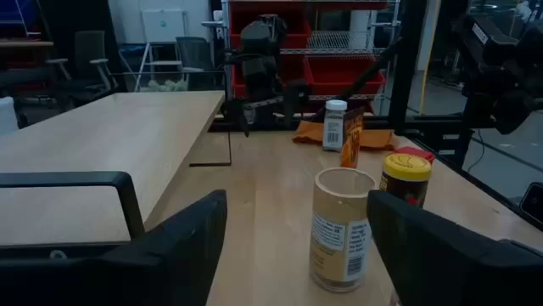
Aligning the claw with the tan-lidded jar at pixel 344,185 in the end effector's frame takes 2 in right and 3 in down.
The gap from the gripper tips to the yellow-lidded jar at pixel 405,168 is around 9 in.
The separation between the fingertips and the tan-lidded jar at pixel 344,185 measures 7 in.
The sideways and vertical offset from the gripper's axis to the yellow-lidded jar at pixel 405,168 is 5 in right and 2 in down.
